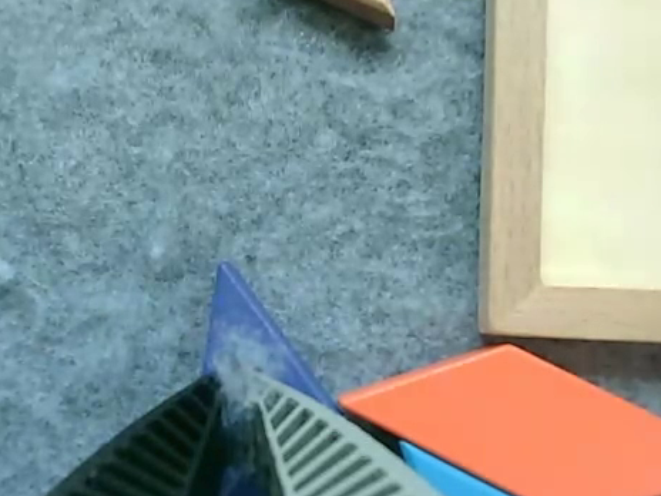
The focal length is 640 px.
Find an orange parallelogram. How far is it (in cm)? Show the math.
Location: (567, 446)
Endpoints: (510, 492), (567, 374)
Apparent span = √((567 − 510)² + (492 − 374)²) = 131 px
True span ≈ 2.4 cm
Distance = focal length × true span / apparent span = 640 × 2.4 / 131 = 11.7 cm
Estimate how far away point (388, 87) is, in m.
0.133
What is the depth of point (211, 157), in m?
0.135
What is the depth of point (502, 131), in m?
0.123
